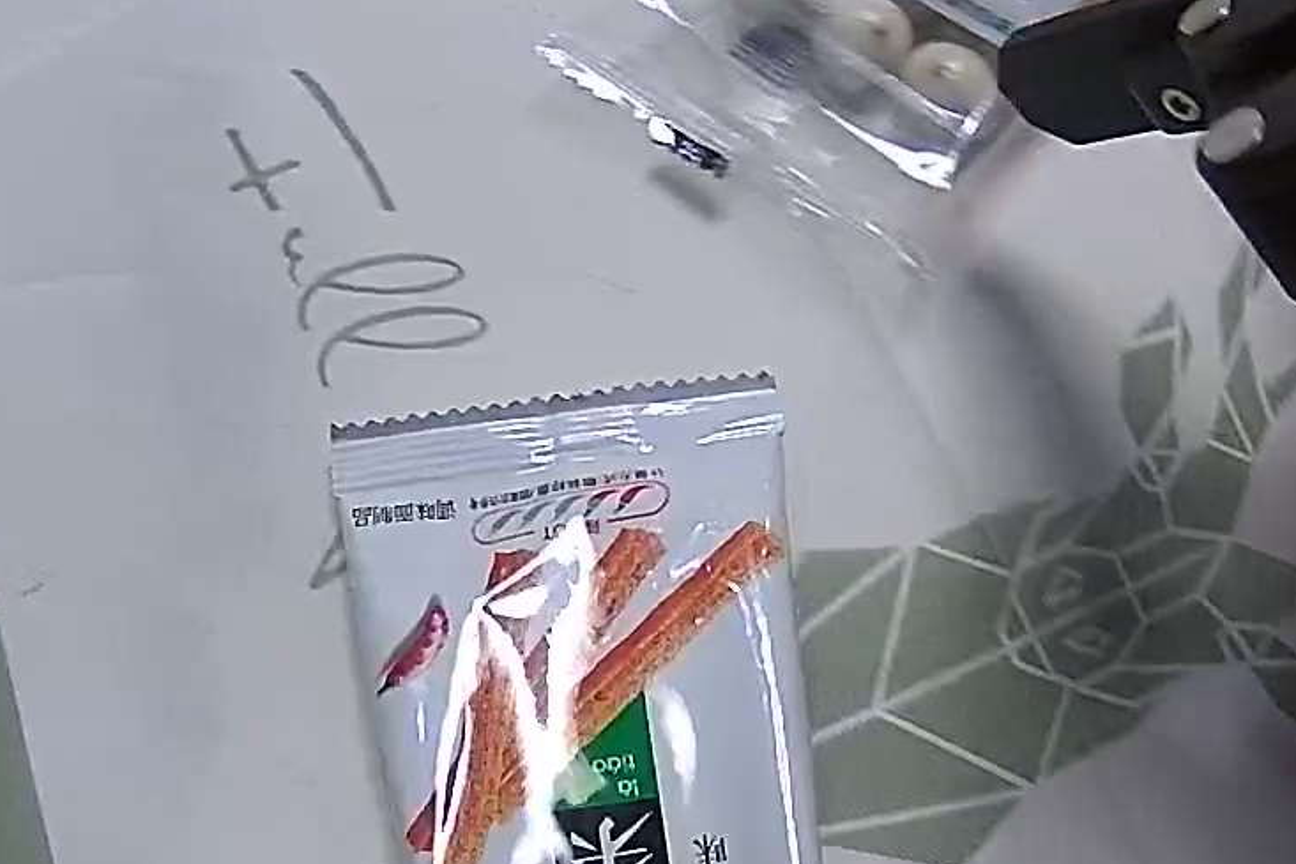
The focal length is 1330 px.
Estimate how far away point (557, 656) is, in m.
0.163
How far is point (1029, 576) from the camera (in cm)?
18.7
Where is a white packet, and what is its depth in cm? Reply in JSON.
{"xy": [575, 635], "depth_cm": 16.4}
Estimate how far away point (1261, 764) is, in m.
0.179
